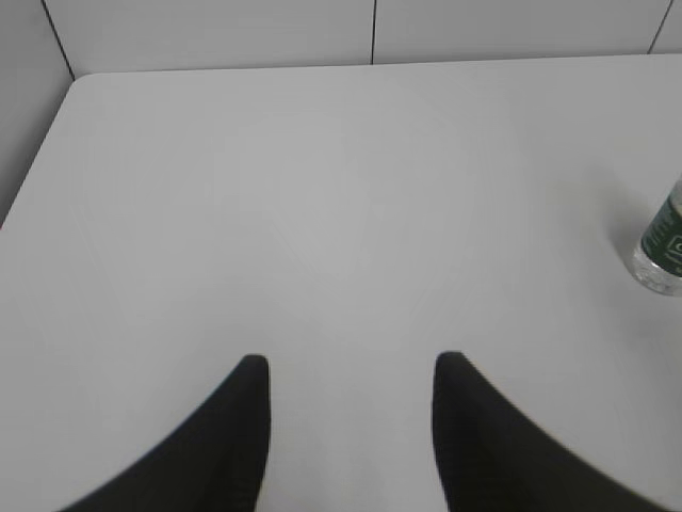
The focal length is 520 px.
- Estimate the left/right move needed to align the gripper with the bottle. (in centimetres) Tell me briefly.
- From here, 24.2 cm right.
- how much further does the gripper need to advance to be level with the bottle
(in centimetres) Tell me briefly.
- About 28.2 cm.
